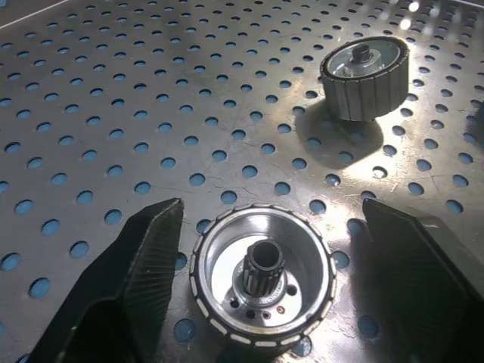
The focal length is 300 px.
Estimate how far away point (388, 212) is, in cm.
9.2
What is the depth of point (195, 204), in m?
0.111
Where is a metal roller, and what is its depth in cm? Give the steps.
Pixel: (365, 72)
Edge pixels: (324, 86), (407, 72)
Apparent size = sqrt((407 - 324)^2 + (86 - 72)^2) = 84 px
Real size ≈ 3.4 cm
Distance = focal length * real size / apparent size = 300 * 3.4 / 84 = 12.1 cm
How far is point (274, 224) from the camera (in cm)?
8.7
